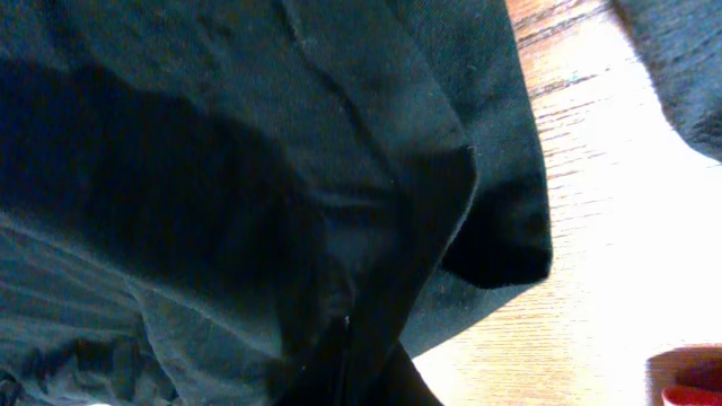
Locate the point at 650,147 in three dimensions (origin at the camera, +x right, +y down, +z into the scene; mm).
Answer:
(59, -11, 73)

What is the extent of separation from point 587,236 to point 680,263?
0.91 inches

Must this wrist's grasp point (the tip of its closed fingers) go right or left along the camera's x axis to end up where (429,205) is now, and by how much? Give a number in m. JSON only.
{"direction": "right", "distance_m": 0.017}

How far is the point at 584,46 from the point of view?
6.5 centimetres

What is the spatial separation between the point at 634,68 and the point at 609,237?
0.043m

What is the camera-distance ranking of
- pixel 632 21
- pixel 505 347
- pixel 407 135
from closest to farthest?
pixel 632 21, pixel 407 135, pixel 505 347

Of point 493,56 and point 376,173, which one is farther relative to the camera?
point 376,173

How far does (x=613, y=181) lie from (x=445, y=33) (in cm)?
5.0

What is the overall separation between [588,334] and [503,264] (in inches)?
1.90

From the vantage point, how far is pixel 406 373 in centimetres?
6.3

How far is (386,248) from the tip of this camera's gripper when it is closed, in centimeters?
2.4

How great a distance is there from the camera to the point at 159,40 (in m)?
0.078

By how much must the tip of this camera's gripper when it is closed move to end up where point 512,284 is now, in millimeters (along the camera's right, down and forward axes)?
(42, -13, 3)

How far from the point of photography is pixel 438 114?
76 mm

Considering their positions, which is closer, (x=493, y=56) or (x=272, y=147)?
(x=493, y=56)

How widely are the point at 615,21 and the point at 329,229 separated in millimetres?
75

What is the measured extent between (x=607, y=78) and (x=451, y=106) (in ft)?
0.093

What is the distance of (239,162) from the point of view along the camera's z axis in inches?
3.75

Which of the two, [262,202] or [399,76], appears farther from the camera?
[262,202]

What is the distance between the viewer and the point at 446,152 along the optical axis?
8.1cm

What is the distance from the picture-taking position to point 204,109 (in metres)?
0.088

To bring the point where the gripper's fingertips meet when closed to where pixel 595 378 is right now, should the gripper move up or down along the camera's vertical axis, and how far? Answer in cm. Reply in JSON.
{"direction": "down", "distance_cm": 2.9}

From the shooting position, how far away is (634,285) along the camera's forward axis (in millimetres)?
98

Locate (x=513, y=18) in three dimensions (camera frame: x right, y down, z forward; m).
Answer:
(0.028, -0.033, 0.065)

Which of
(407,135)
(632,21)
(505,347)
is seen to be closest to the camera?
(632,21)

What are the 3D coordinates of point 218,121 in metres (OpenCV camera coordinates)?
(-0.034, -0.020, 0.089)

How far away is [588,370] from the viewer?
12.8cm
